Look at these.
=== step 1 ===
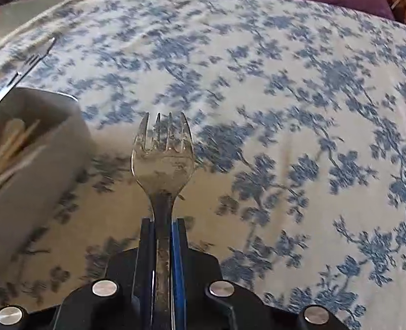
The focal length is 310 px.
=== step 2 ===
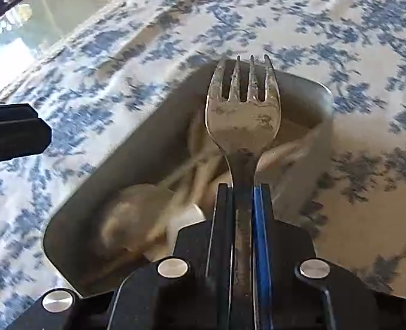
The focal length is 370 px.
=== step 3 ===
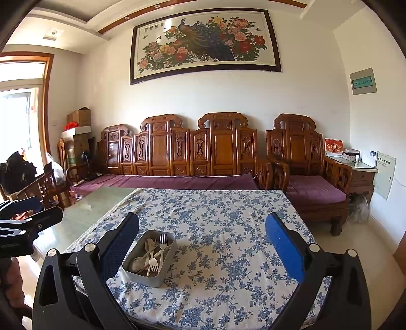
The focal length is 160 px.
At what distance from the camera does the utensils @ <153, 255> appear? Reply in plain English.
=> The utensils @ <153, 255> appear at a camera distance of 17.6 inches.
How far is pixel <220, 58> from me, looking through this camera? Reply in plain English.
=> In camera coordinates, pixel <220, 58> has a depth of 54.3 inches.
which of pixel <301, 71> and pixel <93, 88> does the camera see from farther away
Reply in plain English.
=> In this photo, of pixel <301, 71> and pixel <93, 88>, the more distant one is pixel <93, 88>.
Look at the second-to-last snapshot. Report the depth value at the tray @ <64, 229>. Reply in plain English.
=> The tray @ <64, 229> appears at a camera distance of 9.6 inches.
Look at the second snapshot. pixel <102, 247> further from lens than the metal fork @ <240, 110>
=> yes
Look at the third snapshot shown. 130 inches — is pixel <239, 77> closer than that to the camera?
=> yes
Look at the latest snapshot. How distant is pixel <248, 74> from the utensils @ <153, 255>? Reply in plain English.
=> The direct distance between the utensils @ <153, 255> and pixel <248, 74> works out to 69.2 inches.
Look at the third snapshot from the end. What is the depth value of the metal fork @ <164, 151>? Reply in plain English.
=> The z-distance from the camera to the metal fork @ <164, 151> is 5.1 inches.
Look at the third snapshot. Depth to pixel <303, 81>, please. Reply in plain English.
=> The range from the camera to pixel <303, 81> is 50.6 inches.
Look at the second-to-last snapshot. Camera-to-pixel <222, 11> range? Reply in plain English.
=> The scene depth at pixel <222, 11> is 17.8 inches.
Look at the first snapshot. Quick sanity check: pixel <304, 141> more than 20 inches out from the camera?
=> no
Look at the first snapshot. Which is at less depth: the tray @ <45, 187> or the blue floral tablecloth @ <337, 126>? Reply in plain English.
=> From the camera's viewpoint, the closer of the tray @ <45, 187> and the blue floral tablecloth @ <337, 126> is the tray.
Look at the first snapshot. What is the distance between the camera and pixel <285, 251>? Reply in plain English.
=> The distance from the camera to pixel <285, 251> comes out to 7.9 inches.
